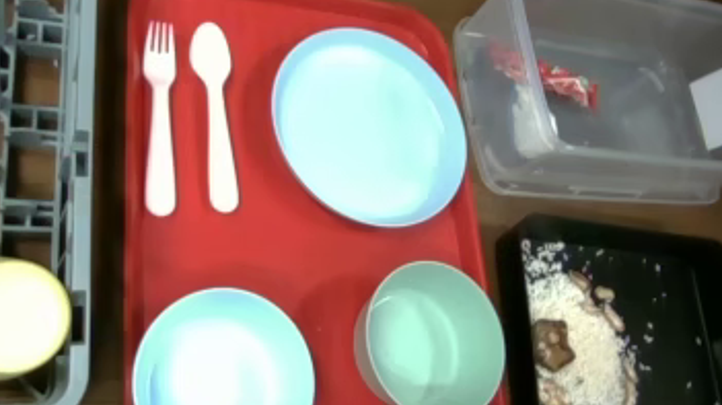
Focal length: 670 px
Please compare the point at (29,342) and the point at (677,142) and say which is nearer to the camera.

The point at (29,342).

Determine whether the point at (391,356) is located at a distance greater than 10 in from the camera.

Yep.

I'm checking: the point at (95,268) further than 41 in from the camera?

Nope.

The point at (260,321) — depth?

17.7 in.

What's the camera's distance to the point at (169,214)?

18.8 in.

